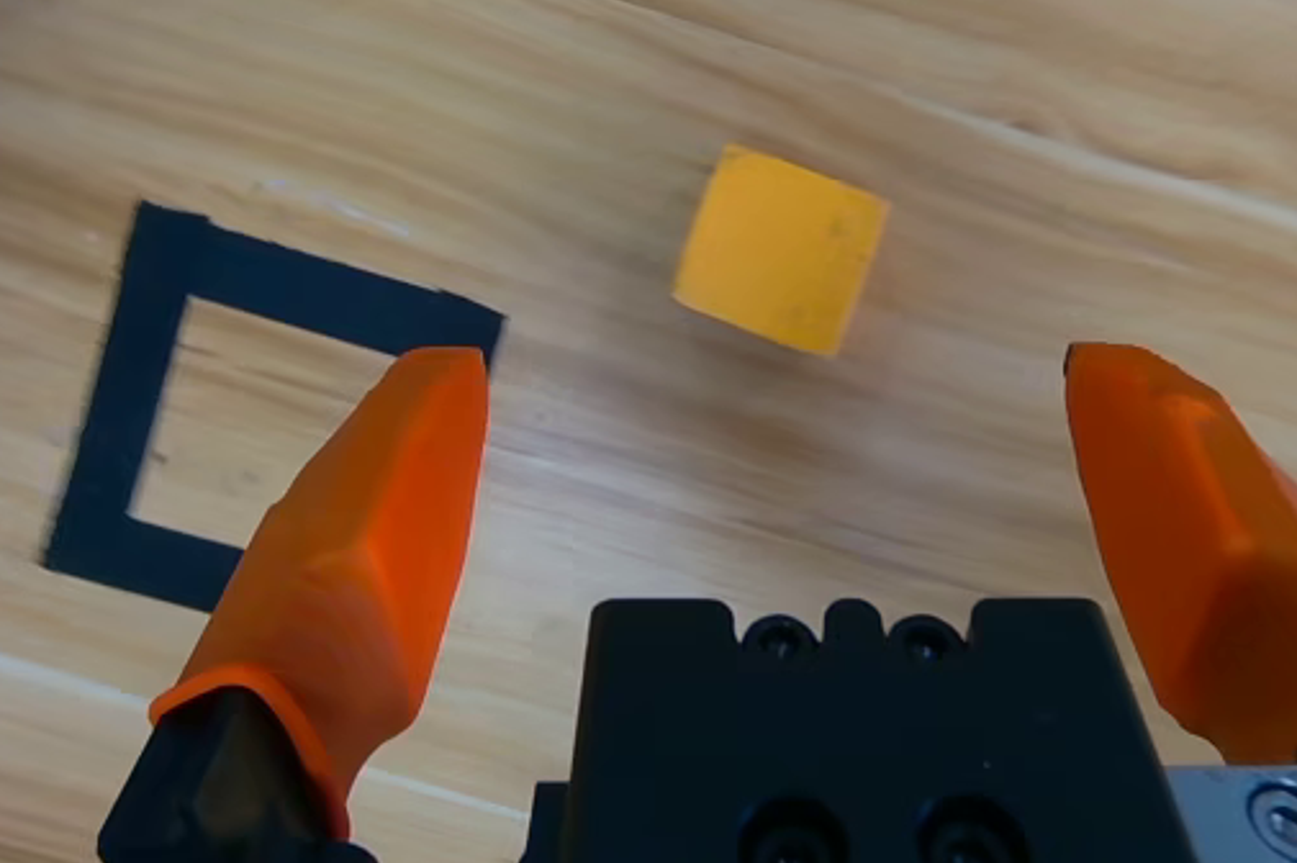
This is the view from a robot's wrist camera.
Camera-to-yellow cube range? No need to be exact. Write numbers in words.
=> nine inches
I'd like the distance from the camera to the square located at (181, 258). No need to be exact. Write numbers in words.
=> ten inches
